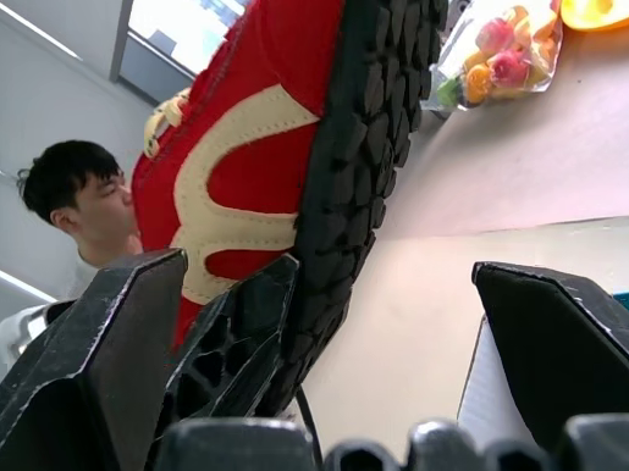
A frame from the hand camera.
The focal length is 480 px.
Which of the two, the spot at (531,98) or the person at (79,205), is further from the camera? person at (79,205)
which is deeper the spot at (518,314) or the spot at (209,122) spot at (209,122)
what depth is the spot at (265,270) at
(in centimeters) Number only. 12.3
how far away is the spot at (418,193) from the camera in this shot
(in centimeters) Number only. 54.8
Is the spot at (608,40) at a shallower depth than the spot at (156,168)? no
